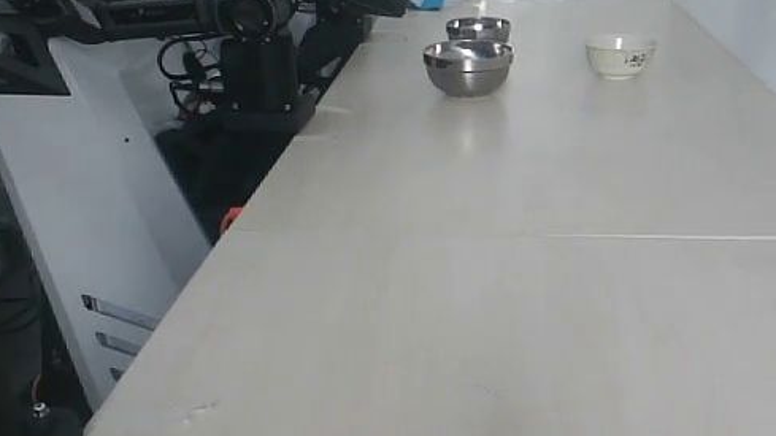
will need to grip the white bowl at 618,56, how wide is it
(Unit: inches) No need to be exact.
4
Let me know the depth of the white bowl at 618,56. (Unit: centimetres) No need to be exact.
124
